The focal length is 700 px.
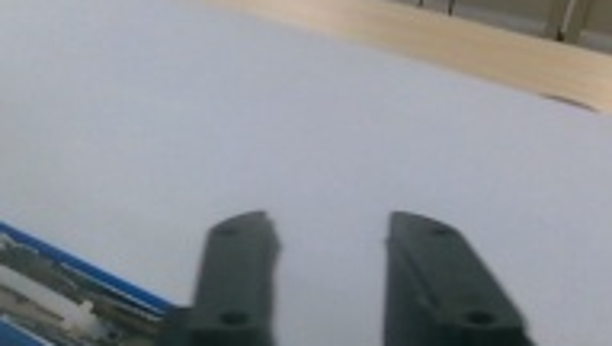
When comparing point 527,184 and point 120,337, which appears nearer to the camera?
point 120,337

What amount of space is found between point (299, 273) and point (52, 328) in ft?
0.265

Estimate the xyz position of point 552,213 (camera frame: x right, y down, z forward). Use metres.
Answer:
(0.080, 0.013, 0.232)

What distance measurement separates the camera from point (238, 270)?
84mm

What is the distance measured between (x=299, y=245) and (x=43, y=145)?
0.104 metres

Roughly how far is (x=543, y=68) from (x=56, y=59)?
0.769 feet

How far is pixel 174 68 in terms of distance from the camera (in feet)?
0.974

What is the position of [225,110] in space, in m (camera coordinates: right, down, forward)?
(-0.031, -0.024, 0.273)

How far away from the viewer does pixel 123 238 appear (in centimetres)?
21.0

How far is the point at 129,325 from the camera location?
0.462ft

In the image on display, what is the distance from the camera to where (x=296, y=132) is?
263 millimetres

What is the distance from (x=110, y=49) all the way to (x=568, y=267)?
0.209 metres

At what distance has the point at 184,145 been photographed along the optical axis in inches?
9.90

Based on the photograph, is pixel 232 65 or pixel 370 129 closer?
pixel 370 129

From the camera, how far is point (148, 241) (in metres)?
0.210

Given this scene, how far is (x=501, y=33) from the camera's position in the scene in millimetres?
393

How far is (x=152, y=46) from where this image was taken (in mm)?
312

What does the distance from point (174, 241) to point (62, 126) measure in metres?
0.079

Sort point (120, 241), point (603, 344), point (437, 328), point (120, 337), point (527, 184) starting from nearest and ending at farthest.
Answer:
point (437, 328) → point (120, 337) → point (603, 344) → point (120, 241) → point (527, 184)

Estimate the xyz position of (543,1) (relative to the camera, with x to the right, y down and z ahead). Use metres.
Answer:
(0.449, -0.324, 1.377)

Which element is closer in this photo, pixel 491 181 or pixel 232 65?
pixel 491 181

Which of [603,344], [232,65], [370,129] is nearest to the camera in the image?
[603,344]
